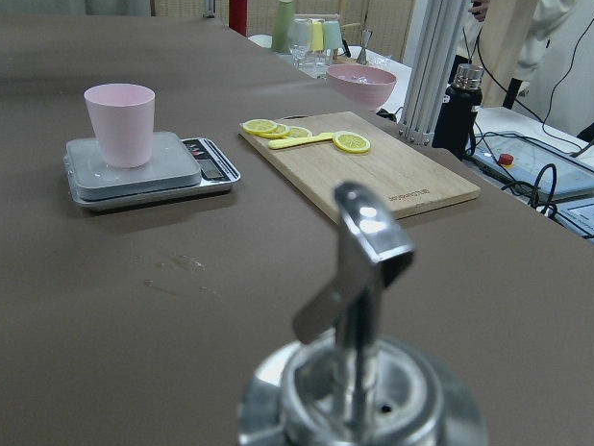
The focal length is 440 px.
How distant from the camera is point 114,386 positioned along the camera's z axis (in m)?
0.336

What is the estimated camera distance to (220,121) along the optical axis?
0.806 m

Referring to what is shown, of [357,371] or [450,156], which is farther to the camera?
[450,156]

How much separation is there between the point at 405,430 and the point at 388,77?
1.224 m

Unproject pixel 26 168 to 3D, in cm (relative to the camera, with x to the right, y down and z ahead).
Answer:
(-36.3, -7.3, 59.7)

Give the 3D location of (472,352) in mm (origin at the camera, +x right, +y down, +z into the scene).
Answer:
(158, 116, 399)

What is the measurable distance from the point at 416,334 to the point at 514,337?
0.096m

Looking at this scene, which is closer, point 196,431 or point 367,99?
point 196,431

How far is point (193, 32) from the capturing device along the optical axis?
142.0 cm

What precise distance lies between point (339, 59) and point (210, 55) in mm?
662

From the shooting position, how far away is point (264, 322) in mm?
405

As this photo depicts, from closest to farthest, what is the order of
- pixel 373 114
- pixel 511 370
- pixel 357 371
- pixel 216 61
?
pixel 357 371 → pixel 511 370 → pixel 373 114 → pixel 216 61

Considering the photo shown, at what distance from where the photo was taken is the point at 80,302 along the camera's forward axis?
0.405m

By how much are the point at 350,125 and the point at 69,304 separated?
55.7 cm

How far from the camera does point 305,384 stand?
0.499ft

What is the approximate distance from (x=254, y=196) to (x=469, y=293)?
0.292 metres

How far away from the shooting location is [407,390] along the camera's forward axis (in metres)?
0.154

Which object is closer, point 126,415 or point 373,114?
point 126,415

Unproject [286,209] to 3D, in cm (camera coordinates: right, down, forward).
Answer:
(-1.3, -1.8, 57.5)

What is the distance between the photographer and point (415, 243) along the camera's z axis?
535mm

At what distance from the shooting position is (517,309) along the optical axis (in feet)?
1.482

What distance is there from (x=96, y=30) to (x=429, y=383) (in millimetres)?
1459

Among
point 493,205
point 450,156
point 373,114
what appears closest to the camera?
point 493,205
